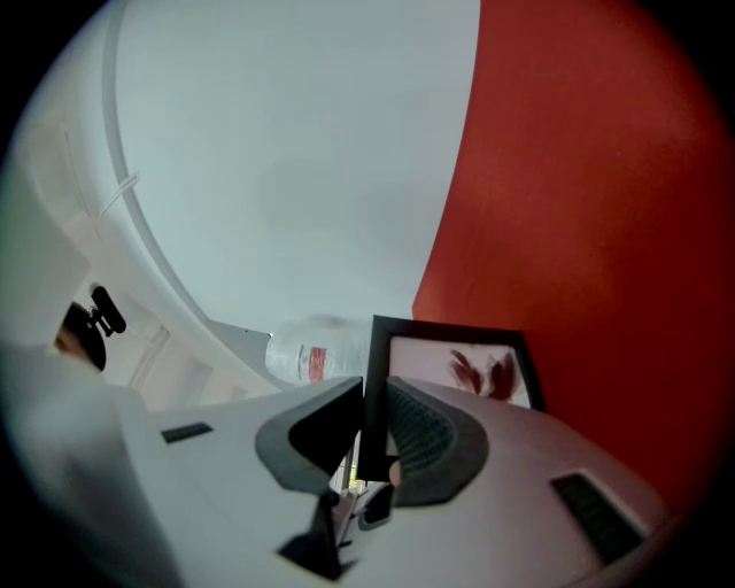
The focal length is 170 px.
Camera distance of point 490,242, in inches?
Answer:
8.3 in
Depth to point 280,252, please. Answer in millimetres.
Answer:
554 mm
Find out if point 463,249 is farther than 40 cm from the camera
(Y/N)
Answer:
N
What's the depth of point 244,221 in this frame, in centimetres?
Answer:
47.1 cm
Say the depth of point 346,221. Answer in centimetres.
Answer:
45.7 cm
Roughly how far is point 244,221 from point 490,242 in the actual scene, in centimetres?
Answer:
66.0 cm
